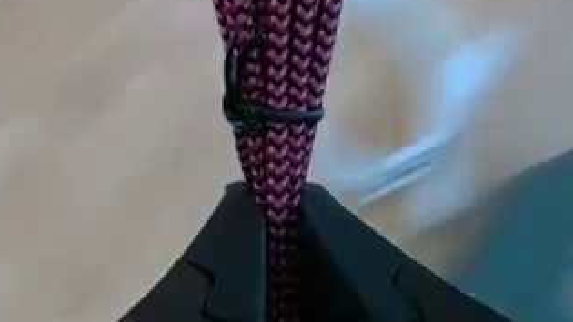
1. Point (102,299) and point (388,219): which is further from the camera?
Point (388,219) is farther.
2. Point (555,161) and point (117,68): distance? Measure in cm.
About 29.4 cm apart.
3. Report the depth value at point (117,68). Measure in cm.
Approximately 30.2 cm.
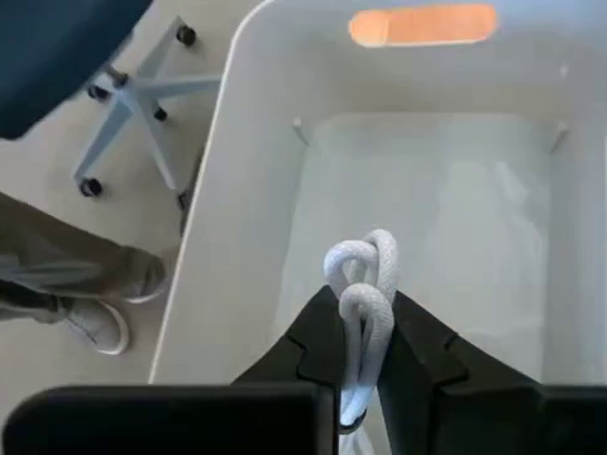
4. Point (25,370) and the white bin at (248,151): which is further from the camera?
Point (25,370) is farther.
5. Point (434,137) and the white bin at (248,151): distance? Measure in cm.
About 10.4 cm apart.
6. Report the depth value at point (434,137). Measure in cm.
Approximately 22.9 cm.
